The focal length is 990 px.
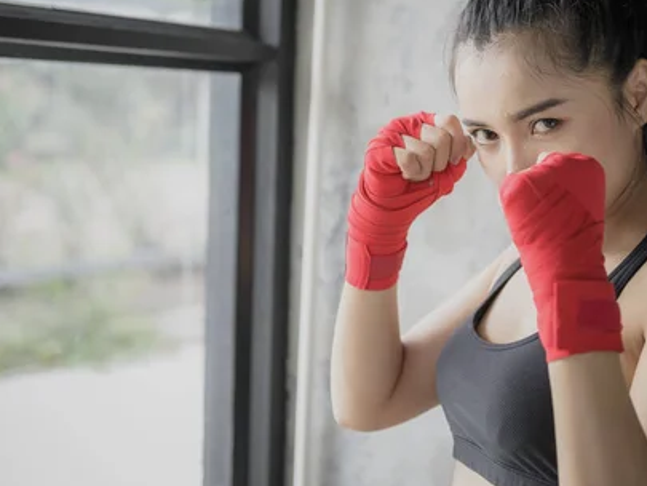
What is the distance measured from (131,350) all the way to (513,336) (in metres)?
1.02

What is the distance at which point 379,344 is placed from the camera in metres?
1.48

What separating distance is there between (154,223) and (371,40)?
58cm

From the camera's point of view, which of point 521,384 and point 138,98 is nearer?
point 521,384

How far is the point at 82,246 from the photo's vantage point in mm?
1908

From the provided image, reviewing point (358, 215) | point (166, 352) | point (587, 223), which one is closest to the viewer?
point (587, 223)

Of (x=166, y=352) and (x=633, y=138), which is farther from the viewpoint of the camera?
(x=166, y=352)

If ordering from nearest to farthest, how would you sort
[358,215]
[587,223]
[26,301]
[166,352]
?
[587,223], [358,215], [26,301], [166,352]

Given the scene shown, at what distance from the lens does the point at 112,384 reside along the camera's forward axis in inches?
80.5

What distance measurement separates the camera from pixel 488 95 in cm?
115

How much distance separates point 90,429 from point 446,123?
3.42 ft

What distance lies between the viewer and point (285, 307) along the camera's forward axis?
2.11m

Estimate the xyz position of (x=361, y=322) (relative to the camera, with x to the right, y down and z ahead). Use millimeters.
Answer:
(57, 117, 1470)

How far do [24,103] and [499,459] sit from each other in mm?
1016

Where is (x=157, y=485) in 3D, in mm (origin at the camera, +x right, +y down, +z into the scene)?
(-354, 516, 2153)

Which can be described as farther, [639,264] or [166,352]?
[166,352]

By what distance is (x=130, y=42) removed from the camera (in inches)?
68.2

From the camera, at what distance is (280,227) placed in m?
2.06

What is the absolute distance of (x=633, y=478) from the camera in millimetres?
969

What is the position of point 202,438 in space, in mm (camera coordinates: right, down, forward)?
(-264, 427, 2195)

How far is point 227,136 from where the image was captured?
2.09 metres

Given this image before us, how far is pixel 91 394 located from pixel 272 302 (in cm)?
40

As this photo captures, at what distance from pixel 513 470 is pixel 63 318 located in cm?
101
